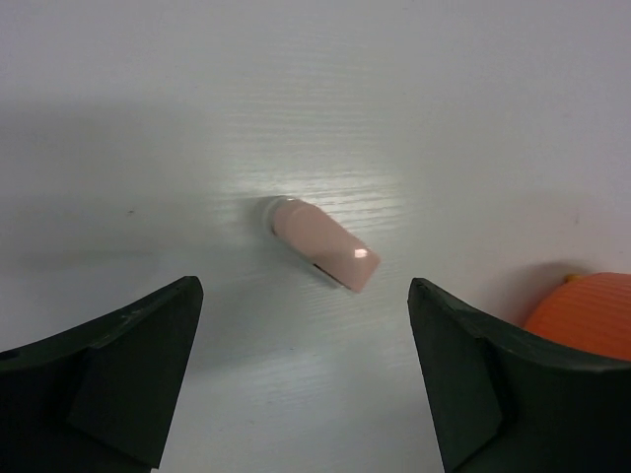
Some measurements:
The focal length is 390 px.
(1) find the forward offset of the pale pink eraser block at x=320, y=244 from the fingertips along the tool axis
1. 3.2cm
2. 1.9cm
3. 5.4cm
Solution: 1.
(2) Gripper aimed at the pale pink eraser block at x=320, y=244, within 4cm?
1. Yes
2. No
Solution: 1.
